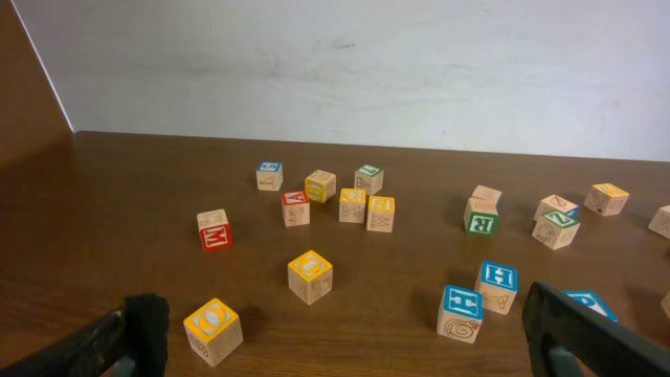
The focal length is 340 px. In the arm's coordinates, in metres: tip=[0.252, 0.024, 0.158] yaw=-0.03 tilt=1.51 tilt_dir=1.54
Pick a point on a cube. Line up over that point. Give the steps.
Cube: pixel (213, 326)
Where the gripper would land: below the image
Offset right in the image ≈ -0.086 m
Offset up in the image ≈ 0.100 m
Image right, in the arm's axes = (cos(yaw), sin(yaw)) = (cos(-0.03), sin(-0.03)) = (1.000, -0.030)
Image up, in the arm's axes = (-sin(yaw), cos(yaw)) = (0.030, 1.000)
Move = offset right × image right + offset up × image up = -0.086 × (1.000, -0.030) + 0.100 × (0.030, 1.000) = (-0.083, 0.103) m
Goal = tip + move = (0.252, 0.024) + (-0.083, 0.103) = (0.169, 0.127) m
Length of the move = √((-0.083)² + 0.103²) = 0.132 m
Already lined up (within 0.02 m)? 0.132 ≥ 0.02, so no
